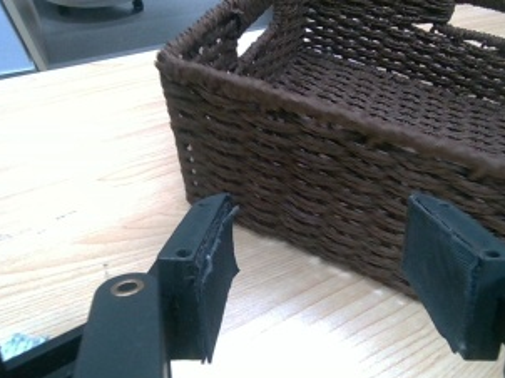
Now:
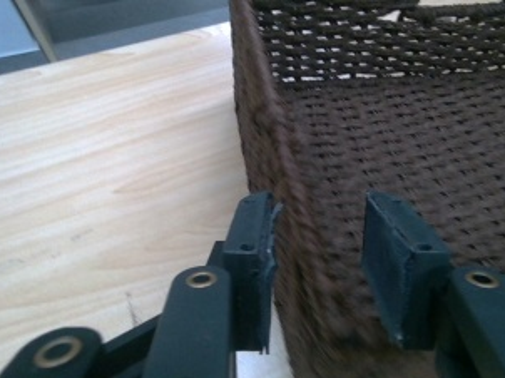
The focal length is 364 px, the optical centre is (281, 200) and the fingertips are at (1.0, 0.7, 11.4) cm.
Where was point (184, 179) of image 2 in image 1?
[163, 170]
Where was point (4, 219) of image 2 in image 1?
out of view
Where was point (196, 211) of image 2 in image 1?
[172, 197]
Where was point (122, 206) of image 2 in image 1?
[104, 192]
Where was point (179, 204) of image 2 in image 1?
[157, 191]
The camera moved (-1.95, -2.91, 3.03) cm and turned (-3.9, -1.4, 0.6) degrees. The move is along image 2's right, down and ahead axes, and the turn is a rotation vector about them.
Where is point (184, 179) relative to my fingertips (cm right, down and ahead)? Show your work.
Match in image 1: (163, 170)
Lens distortion: small
Without the rotation = (163, 170) rotated by (3.9, 1.4, -0.6) degrees = (171, 146)
Parallax in y = 146 - 179 = -33 px
Pixels from centre = 146 - 200 = -54 px
Depth = (focal length × move down - pixels from centre × move ahead) / parallax = (364 × (-2.91) - (-54) × 3.03) / (-33) = (-1059.24 - (-163.62)) / (-33) = -895.62 / (-33) = 27.1 cm
Right of the camera = (x - centre x) × depth / focal length = (184 - 281) × 27.1 / 364 = -7.2 cm
Down from the camera = (y - centre y) × depth / focal length = (179 - 200) × 27.1 / 364 = -1.6 cm
Offset = (right, down, depth) - fingertips = (-7.2, -1.6, 27.1) - (1.0, 0.7, 11.4) = (-8.2, -2.3, 15.7) cm
Between the fingers? no
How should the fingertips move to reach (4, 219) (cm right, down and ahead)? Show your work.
Match in image 1: out of view, so can't triangulate
Estimated depth ≈ 24.5 cm
Right of the camera ≈ -18.9 cm
Down from the camera ≈ 1.3 cm
Offset = (right, down, depth) - fingertips = (-18.9, 1.3, 24.5) - (1.0, 0.7, 11.4) = (-19.9, 0.6, 13.1) cm
Between the fingers? no
